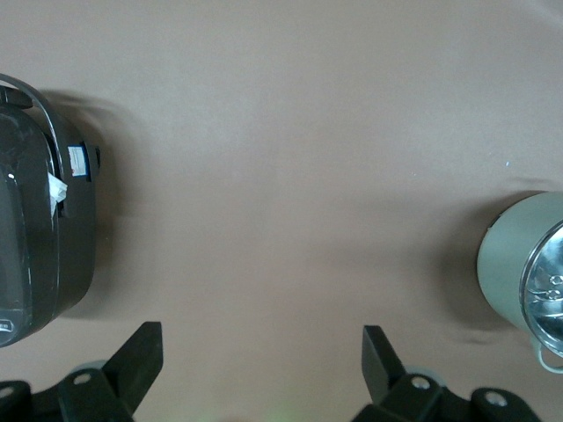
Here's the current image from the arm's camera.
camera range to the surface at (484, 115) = 0.576 m
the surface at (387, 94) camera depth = 0.574 m
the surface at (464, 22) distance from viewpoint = 0.553 m
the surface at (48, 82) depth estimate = 0.579 m
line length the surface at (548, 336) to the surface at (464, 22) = 0.504 m
